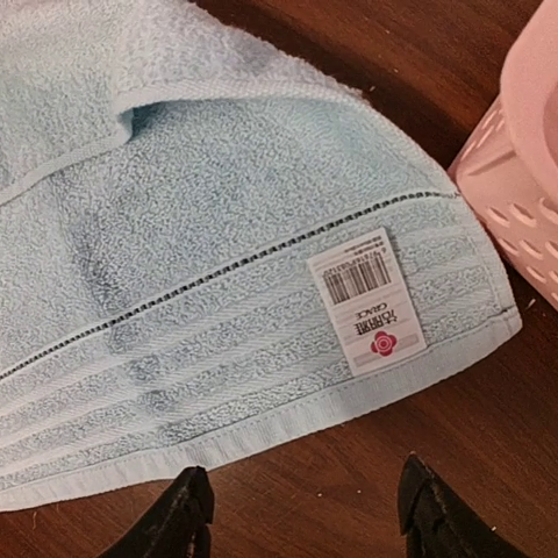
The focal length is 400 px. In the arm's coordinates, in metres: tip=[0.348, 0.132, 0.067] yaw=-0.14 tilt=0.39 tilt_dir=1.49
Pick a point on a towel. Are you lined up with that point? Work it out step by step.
Towel: at (140, 171)
Where the gripper would land: (308, 413)
Gap right in the image ≈ -0.065 m
Gap up in the image ≈ 0.095 m
Image right, in the arm's axes = (cos(yaw), sin(yaw)) = (cos(-0.14), sin(-0.14)) = (0.990, -0.140)
Image up, in the arm's axes = (-sin(yaw), cos(yaw)) = (0.140, 0.990)
Move = gap right * image right + gap up * image up = -0.065 * (0.990, -0.140) + 0.095 * (0.140, 0.990) = (-0.051, 0.103) m
New position = tip + move = (0.348, 0.132) + (-0.051, 0.103) = (0.297, 0.235) m
Length of the move = sqrt((-0.051)^2 + 0.103^2) = 0.115 m
Lined up (within 0.02 m)? 0.115 >= 0.02, so no
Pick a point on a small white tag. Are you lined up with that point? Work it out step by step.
Small white tag: at (359, 279)
Where the gripper would land: (308, 413)
Gap right in the image ≈ 0.019 m
Gap up in the image ≈ 0.051 m
Image right, in the arm's axes = (cos(yaw), sin(yaw)) = (cos(-0.14), sin(-0.14)) = (0.990, -0.140)
Image up, in the arm's axes = (-sin(yaw), cos(yaw)) = (0.140, 0.990)
Move = gap right * image right + gap up * image up = 0.019 * (0.990, -0.140) + 0.051 * (0.140, 0.990) = (0.026, 0.048) m
New position = tip + move = (0.348, 0.132) + (0.026, 0.048) = (0.374, 0.180) m
Length of the move = sqrt(0.026^2 + 0.048^2) = 0.055 m
Lined up (within 0.02 m)? 0.055 >= 0.02, so no
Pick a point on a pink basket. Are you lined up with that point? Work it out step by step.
Pink basket: at (530, 167)
Where the gripper would land: (308, 413)
Gap right in the image ≈ 0.040 m
Gap up in the image ≈ 0.073 m
Image right, in the arm's axes = (cos(yaw), sin(yaw)) = (cos(-0.14), sin(-0.14)) = (0.990, -0.140)
Image up, in the arm's axes = (-sin(yaw), cos(yaw)) = (0.140, 0.990)
Move = gap right * image right + gap up * image up = 0.040 * (0.990, -0.140) + 0.073 * (0.140, 0.990) = (0.050, 0.067) m
New position = tip + move = (0.348, 0.132) + (0.050, 0.067) = (0.398, 0.199) m
Length of the move = sqrt(0.050^2 + 0.067^2) = 0.084 m
Lined up (within 0.02 m)? 0.084 >= 0.02, so no
